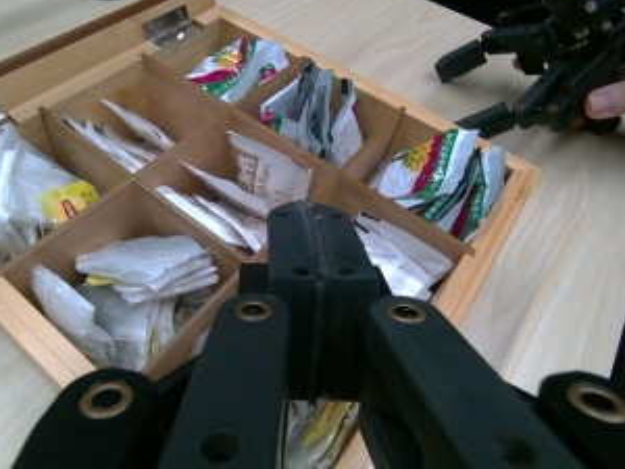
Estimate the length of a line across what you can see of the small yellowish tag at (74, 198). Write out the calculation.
True span ≈ 2.6 cm
Endpoints: (45, 211), (94, 191)
Span in pixels = sqrt((94 - 45)^2 + (211 - 191)^2) = 53 px
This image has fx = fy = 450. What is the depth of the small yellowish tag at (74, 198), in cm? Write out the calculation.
Depth = focal length * true span / span in pixels = 450 * 2.6 / 53 = 22.1 cm
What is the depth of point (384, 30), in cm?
45.7
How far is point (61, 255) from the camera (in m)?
0.193
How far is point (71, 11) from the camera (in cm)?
43.0
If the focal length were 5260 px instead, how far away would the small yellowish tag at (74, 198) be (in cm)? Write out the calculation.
Depth = focal length * true span / span in pixels = 5260 * 2.6 / 53 = 258.0 cm
